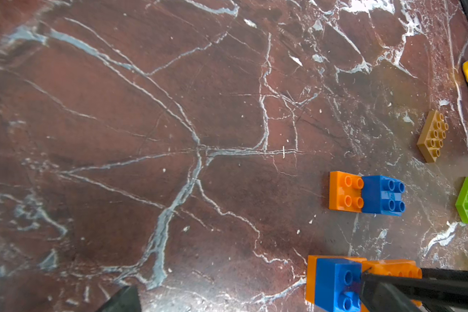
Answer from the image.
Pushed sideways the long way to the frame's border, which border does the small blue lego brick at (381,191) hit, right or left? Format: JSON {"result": "left"}
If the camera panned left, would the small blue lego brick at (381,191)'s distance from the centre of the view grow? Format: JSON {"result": "yes"}
